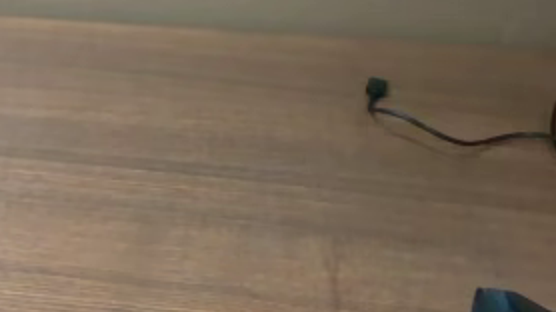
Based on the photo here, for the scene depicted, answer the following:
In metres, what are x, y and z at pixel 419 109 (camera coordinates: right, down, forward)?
(0.108, -0.039, 0.535)

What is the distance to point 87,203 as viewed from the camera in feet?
1.291

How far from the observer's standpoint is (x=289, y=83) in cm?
54.6

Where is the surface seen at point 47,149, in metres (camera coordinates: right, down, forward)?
(-0.159, -0.004, 0.432)

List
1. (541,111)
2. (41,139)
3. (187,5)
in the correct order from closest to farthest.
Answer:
(41,139) < (541,111) < (187,5)

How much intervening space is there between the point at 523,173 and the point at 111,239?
0.284m

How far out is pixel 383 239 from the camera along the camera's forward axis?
0.403 m

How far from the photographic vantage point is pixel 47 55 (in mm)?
540

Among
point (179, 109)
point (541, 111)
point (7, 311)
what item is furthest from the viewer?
point (541, 111)

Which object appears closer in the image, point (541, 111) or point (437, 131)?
point (437, 131)

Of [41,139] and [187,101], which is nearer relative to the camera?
[41,139]

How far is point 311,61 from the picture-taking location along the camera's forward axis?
0.585 metres

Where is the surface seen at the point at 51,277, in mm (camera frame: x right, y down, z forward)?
(-122, 65, 342)

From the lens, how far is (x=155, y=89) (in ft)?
1.691

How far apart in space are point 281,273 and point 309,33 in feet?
1.086

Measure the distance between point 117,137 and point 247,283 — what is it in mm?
157

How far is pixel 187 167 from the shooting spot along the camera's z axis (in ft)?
1.428

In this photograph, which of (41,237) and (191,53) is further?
(191,53)

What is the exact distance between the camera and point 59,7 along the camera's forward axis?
611 millimetres

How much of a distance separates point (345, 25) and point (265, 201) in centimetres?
28.6

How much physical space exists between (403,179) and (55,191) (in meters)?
0.229

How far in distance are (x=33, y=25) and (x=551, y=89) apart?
0.466m

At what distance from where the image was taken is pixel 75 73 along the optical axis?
1.715 ft
